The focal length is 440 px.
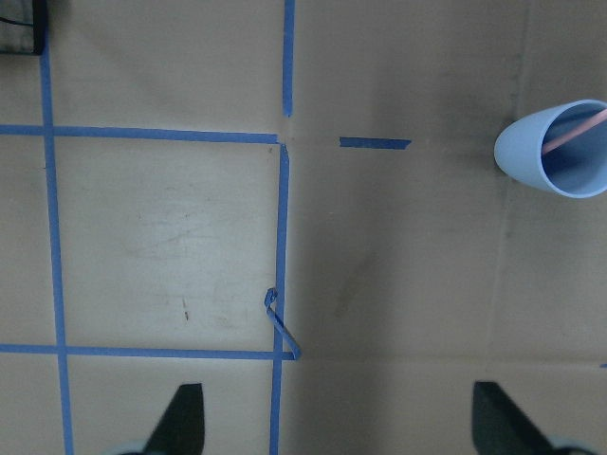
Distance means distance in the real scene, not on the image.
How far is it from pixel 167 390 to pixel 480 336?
0.359 m

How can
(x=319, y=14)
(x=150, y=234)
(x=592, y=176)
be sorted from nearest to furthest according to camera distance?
(x=592, y=176) → (x=319, y=14) → (x=150, y=234)

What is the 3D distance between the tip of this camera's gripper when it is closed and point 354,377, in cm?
36.0

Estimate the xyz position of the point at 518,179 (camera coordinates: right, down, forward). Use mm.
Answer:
(201, -45, 419)

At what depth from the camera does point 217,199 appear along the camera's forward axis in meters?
0.457

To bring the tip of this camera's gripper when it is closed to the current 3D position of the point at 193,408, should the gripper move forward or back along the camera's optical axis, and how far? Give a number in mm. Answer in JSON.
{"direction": "back", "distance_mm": 29}

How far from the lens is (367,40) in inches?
16.97

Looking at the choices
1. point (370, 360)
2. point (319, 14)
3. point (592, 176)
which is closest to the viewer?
point (592, 176)

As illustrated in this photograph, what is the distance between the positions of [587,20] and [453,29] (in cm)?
13.4

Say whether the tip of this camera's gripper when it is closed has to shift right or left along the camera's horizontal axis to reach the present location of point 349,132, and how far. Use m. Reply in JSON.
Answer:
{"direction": "right", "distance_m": 0.031}

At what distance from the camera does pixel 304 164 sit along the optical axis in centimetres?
45.3

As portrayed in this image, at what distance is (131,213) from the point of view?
458mm

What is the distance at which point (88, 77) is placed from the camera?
1.415ft

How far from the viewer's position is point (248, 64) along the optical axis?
43.3cm

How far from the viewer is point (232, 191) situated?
0.456 meters

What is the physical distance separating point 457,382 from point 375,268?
169mm

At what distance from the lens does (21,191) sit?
0.450 meters

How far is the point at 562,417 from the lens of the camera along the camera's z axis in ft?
1.691

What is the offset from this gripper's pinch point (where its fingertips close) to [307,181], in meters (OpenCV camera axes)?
(-0.012, -0.106, 0.296)

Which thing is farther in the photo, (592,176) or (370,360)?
(370,360)

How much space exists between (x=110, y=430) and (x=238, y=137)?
367 mm

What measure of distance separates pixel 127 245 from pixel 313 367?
0.797ft

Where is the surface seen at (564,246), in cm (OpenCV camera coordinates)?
(27.9, 2.2, 47.6)

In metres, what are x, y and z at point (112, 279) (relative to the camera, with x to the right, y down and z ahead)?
(-0.209, 0.056, 0.470)

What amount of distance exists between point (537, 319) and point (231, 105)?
15.98 inches

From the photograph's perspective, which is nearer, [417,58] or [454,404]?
[417,58]

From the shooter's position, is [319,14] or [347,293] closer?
[319,14]
